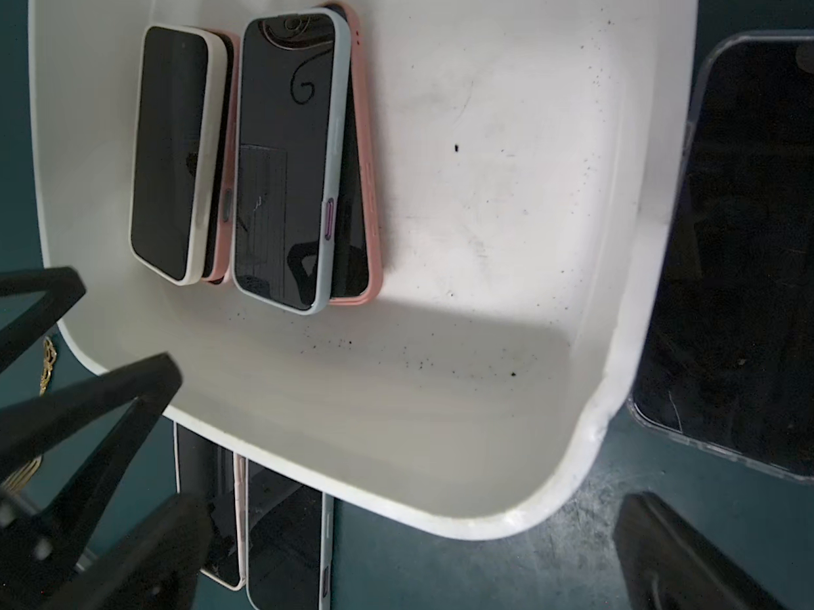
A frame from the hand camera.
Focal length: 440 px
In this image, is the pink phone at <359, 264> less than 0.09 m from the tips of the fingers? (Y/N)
N.
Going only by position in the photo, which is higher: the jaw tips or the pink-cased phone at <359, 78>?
The pink-cased phone at <359, 78>.
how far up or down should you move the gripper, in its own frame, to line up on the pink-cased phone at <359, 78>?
Up by 2.7 in.
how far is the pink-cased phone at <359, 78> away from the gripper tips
7.8 in.
